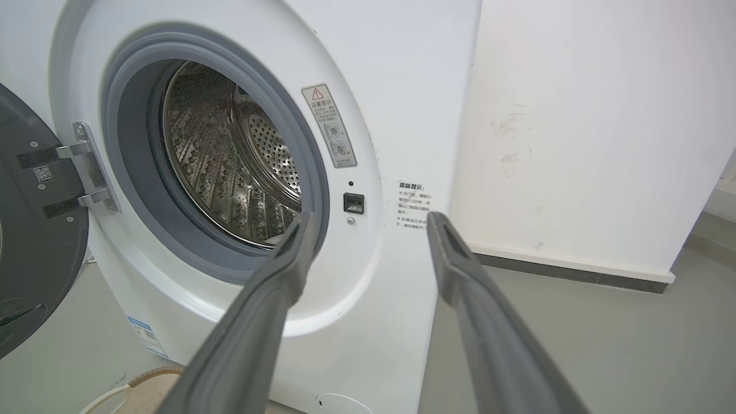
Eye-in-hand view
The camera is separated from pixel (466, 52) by 20 cm.
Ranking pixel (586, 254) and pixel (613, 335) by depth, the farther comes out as pixel (586, 254).
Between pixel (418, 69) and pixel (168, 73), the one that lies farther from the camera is pixel (168, 73).
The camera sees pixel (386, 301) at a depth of 33 cm.
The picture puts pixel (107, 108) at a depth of 36 cm.
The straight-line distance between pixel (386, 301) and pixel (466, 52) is 26 cm.
